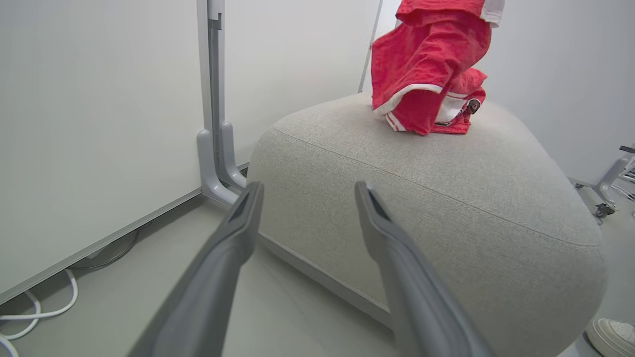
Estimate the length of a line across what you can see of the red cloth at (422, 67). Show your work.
Real span ~ 15.1 cm
Edges: (371, 67), (470, 67)
Span in the image = 470 - 371 = 99 px
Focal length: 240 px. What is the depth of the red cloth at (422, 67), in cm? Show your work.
Distance = focal length * real span / span in the image = 240 * 15.1 / 99 = 36.6 cm
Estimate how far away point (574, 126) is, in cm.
98.7
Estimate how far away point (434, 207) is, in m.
0.31
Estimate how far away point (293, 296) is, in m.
0.51
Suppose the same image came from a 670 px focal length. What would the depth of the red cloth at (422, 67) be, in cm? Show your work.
Distance = focal length * real span / span in the image = 670 * 15.1 / 99 = 102.2 cm
